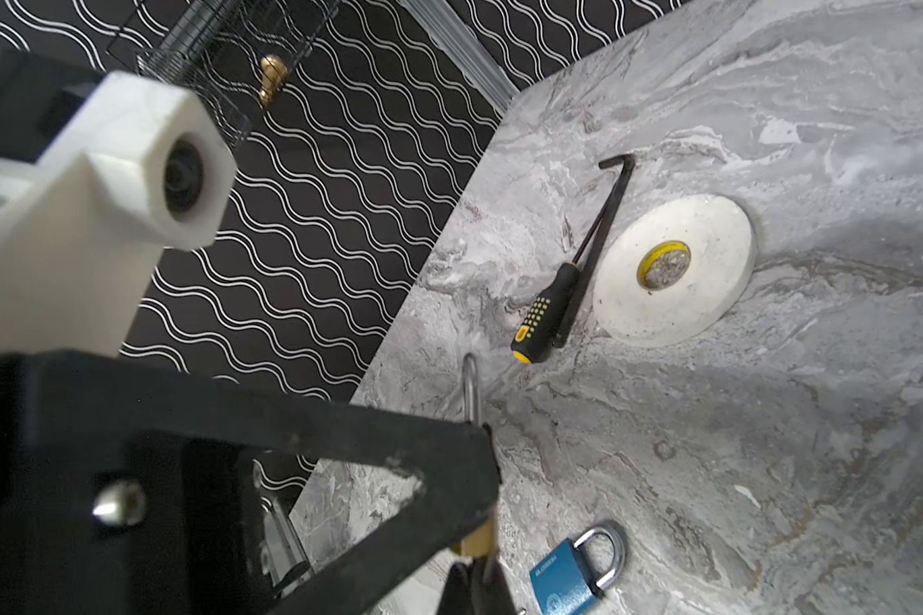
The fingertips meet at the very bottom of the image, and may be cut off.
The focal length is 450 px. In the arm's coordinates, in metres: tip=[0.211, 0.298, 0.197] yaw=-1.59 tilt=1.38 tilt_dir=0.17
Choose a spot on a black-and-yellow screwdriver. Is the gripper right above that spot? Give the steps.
Black-and-yellow screwdriver: at (540, 320)
Going straight down, the gripper lands at: (471, 586)
Gap right in the image ≈ -0.065 m (as if seen from straight overhead; perspective puts the point's pixel right of the landing spot)
Gap up in the image ≈ 0.251 m
Image right, in the arm's axes = (cos(yaw), sin(yaw)) = (cos(-1.59), sin(-1.59)) = (-0.019, -1.000)
Image up, in the arm's axes = (-sin(yaw), cos(yaw)) = (1.000, -0.019)
Move = gap right * image right + gap up * image up = -0.065 * (-0.019, -1.000) + 0.251 * (1.000, -0.019) = (0.252, 0.060) m
Goal = tip + move = (0.211, 0.298) + (0.252, 0.060) = (0.463, 0.358) m
Length of the move = sqrt(0.252^2 + 0.060^2) = 0.259 m
Lined up (within 0.02 m)? 0.259 >= 0.02, so no
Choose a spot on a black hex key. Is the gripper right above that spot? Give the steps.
Black hex key: at (620, 188)
Going straight down, the gripper lands at: (471, 586)
Gap right in the image ≈ 0.034 m
Gap up in the image ≈ 0.359 m
Image right, in the arm's axes = (cos(yaw), sin(yaw)) = (cos(-1.59), sin(-1.59)) = (-0.019, -1.000)
Image up, in the arm's axes = (-sin(yaw), cos(yaw)) = (1.000, -0.019)
Move = gap right * image right + gap up * image up = 0.034 * (-0.019, -1.000) + 0.359 * (1.000, -0.019) = (0.358, -0.041) m
Goal = tip + move = (0.211, 0.298) + (0.358, -0.041) = (0.569, 0.257) m
Length of the move = sqrt(0.358^2 + (-0.041)^2) = 0.360 m
Lined up (within 0.02 m)? 0.360 >= 0.02, so no
